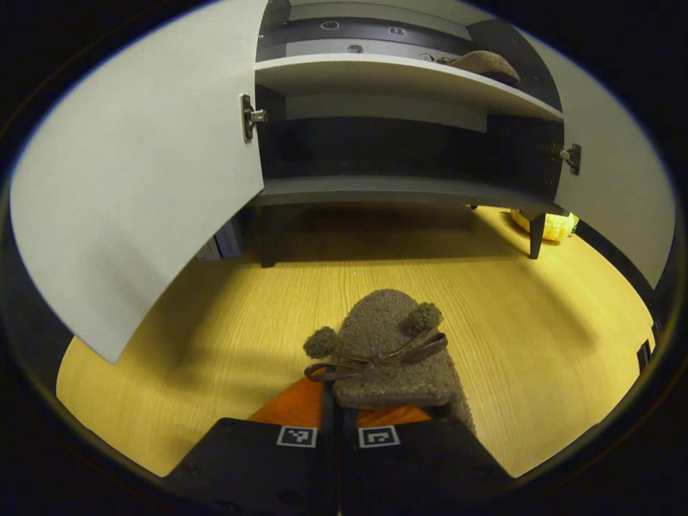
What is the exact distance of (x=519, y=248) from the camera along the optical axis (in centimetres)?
36.6

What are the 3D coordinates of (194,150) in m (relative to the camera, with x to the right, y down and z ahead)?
(-0.101, -0.084, 0.115)

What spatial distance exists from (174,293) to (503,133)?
742 millimetres

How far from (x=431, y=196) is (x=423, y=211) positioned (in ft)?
0.847

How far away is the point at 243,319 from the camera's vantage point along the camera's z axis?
0.809ft

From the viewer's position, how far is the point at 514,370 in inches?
6.56

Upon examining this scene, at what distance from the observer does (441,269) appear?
32.2 cm

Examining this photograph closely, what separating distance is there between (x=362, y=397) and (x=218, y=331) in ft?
0.692

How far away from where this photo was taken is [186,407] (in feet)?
0.450

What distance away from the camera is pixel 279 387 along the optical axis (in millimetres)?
176

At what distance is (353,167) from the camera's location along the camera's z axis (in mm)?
355

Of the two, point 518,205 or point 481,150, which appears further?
point 481,150

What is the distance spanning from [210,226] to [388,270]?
0.801ft

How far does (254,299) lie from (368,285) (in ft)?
0.497

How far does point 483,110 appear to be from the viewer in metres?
0.369

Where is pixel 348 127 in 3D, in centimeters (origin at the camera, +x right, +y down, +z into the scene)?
(1.2, -31.7, 41.8)

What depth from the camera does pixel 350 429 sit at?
0.226 ft

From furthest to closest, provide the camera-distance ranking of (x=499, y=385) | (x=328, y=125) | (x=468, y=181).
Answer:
(x=328, y=125) > (x=468, y=181) > (x=499, y=385)

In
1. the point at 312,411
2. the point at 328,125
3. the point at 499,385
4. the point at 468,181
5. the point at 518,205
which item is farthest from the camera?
the point at 328,125

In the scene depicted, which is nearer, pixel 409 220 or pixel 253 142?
pixel 253 142

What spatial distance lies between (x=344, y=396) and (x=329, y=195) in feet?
0.722

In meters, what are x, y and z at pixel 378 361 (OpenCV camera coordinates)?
(0.018, 0.062, 0.109)
